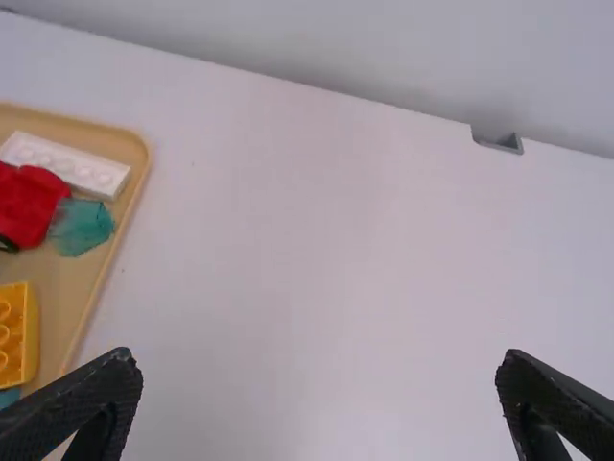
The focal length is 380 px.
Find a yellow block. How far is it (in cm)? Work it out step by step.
Pixel: (17, 334)
Edge pixels: (20, 282), (20, 385)
Apparent span = 385 - 282 = 103 px
True span ≈ 6.5 cm
Distance from the camera = focal length * true span / apparent span = 380 * 6.5 / 103 = 24.0 cm
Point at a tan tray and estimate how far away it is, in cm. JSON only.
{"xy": [82, 289], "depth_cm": 26.9}
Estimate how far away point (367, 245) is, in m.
0.339
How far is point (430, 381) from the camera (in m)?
0.291
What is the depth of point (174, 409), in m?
0.247
